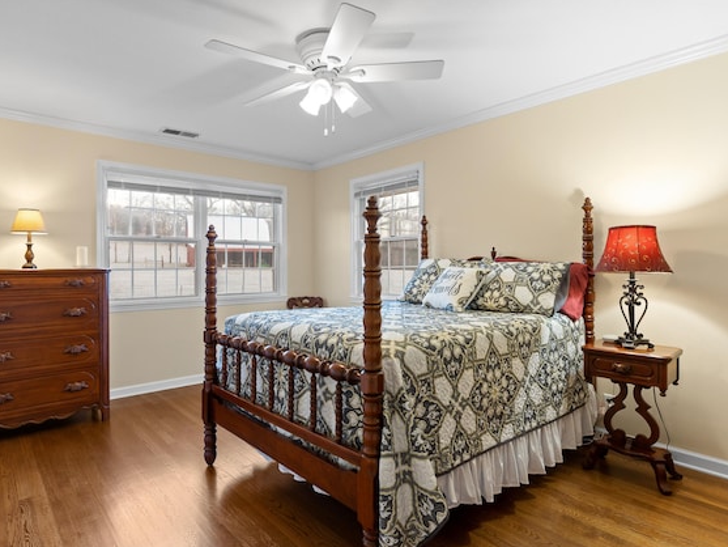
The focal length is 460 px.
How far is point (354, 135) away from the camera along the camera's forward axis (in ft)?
14.2

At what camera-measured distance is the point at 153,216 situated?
4365 millimetres

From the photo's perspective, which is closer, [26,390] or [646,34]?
[646,34]

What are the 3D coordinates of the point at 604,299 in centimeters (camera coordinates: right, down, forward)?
(160, 17, 309)

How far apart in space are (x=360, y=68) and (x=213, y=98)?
4.81 ft

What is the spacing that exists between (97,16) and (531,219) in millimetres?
2977

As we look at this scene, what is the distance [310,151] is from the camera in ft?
15.9

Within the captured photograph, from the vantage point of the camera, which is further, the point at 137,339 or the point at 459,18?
the point at 137,339

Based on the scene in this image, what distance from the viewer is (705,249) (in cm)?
267

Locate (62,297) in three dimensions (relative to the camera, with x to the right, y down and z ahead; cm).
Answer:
(-224, 18, 332)

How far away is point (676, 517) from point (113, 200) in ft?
15.1

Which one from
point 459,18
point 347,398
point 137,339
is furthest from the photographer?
point 137,339

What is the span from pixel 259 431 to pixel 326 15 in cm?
211

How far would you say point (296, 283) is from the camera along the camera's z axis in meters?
5.38

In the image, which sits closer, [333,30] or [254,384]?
[333,30]

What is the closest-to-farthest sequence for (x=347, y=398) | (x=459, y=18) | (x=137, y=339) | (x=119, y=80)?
1. (x=347, y=398)
2. (x=459, y=18)
3. (x=119, y=80)
4. (x=137, y=339)

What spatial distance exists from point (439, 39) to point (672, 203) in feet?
5.58

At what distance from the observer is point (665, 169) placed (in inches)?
111

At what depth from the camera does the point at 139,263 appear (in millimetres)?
4283

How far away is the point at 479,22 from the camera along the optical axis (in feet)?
7.72

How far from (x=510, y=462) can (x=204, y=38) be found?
8.98 feet

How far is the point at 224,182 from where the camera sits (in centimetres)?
472

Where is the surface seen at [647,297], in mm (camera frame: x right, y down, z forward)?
(1761, 150, 2880)
